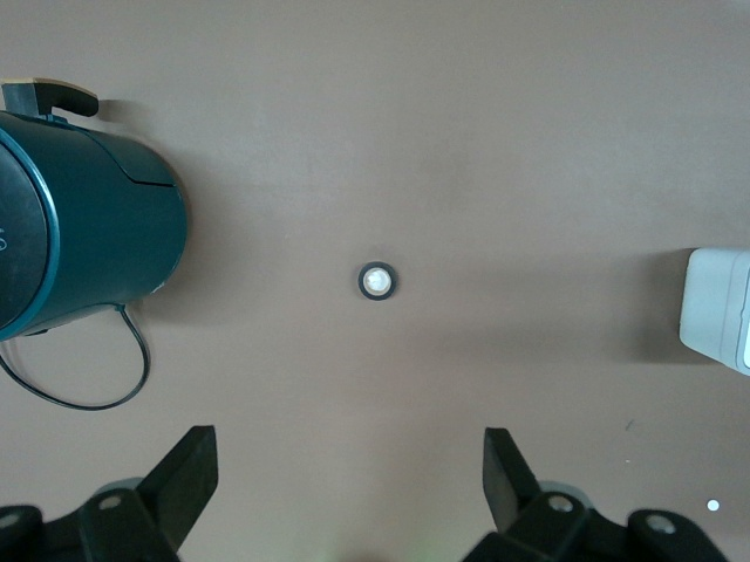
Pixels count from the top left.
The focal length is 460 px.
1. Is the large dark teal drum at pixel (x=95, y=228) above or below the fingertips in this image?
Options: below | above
above
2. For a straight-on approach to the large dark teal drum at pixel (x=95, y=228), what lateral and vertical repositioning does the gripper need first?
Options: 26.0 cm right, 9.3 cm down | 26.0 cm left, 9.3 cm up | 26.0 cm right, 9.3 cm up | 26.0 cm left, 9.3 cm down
26.0 cm left, 9.3 cm up
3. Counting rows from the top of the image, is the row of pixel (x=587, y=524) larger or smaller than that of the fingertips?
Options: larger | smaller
larger
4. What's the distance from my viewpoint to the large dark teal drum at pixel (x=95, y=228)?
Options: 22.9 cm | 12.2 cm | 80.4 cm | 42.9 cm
42.9 cm
